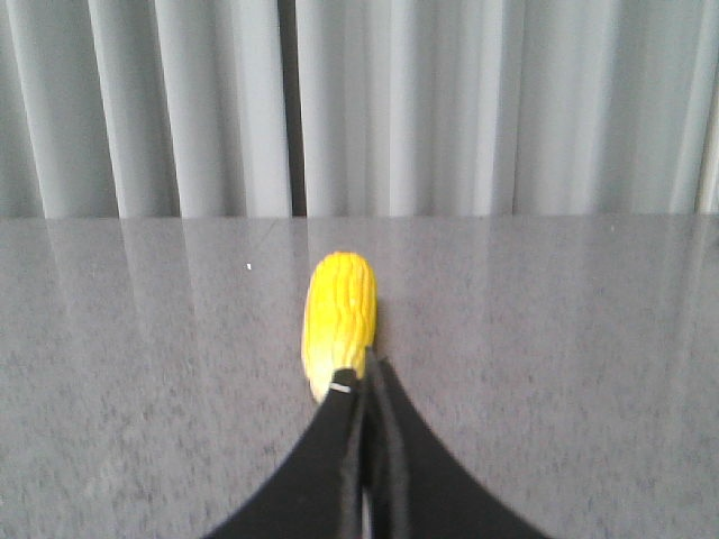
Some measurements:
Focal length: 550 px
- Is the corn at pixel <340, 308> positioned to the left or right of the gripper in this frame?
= left
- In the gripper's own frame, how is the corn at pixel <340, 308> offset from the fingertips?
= Left: 0.6 in, down: 3.3 in, forward: 8.7 in
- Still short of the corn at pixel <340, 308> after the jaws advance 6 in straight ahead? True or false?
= True
